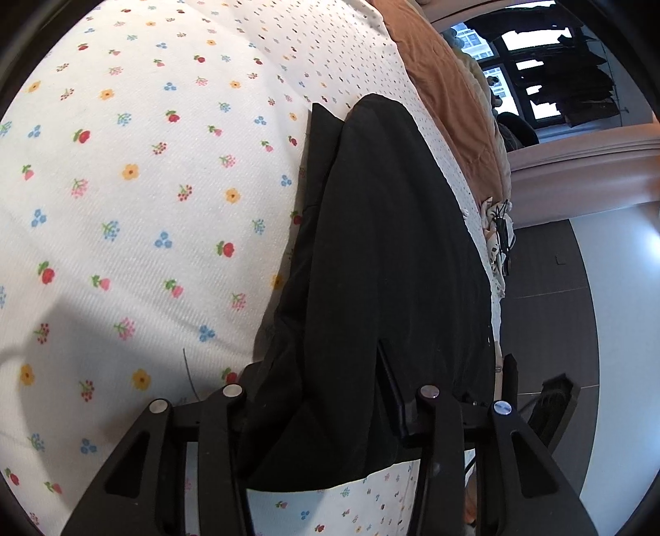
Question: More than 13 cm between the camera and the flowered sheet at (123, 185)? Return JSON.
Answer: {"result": false}

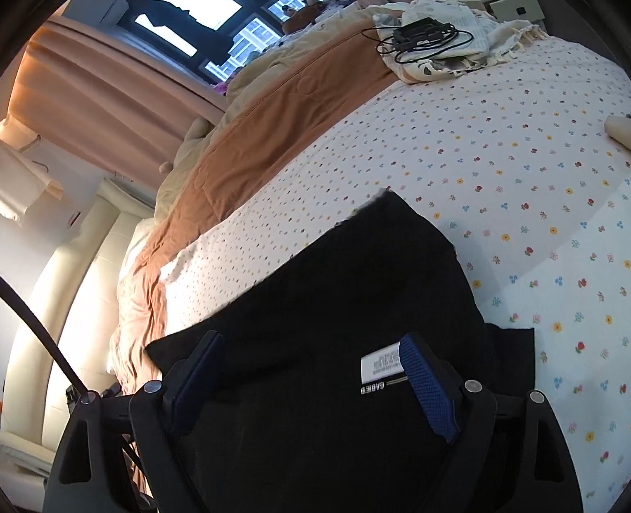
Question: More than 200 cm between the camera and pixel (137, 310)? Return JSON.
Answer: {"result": false}

